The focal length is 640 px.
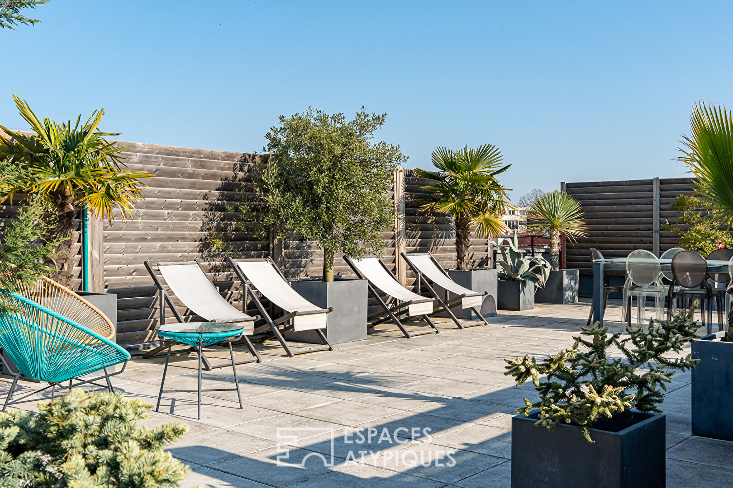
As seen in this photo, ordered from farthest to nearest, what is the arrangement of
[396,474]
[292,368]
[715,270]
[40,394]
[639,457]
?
[715,270]
[292,368]
[40,394]
[396,474]
[639,457]

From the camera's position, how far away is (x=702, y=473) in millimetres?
3123

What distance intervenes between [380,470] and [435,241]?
24.3 feet

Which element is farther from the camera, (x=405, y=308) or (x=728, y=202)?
(x=405, y=308)

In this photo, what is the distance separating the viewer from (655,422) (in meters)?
2.54

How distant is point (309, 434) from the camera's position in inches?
149

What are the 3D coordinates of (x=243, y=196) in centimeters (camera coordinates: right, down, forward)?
(-148, -58, 769)

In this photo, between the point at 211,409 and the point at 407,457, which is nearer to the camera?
the point at 407,457

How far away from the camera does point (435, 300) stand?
8797 millimetres

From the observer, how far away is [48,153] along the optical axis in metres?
5.37

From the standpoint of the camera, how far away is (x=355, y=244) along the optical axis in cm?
797

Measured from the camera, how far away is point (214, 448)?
3.48 meters

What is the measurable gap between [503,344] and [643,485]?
4813 millimetres

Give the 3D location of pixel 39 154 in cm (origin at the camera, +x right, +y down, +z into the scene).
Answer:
(-282, -77, 548)

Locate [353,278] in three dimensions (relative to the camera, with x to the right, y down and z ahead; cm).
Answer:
(-18, 48, 878)

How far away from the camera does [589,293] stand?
13719mm

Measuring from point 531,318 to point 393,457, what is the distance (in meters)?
6.86

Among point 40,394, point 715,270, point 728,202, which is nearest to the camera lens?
point 728,202

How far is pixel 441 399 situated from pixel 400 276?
5.07 m

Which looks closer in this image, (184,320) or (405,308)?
(184,320)

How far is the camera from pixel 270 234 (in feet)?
25.7

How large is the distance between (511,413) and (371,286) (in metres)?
3.72

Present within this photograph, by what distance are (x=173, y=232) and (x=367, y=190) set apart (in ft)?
7.53
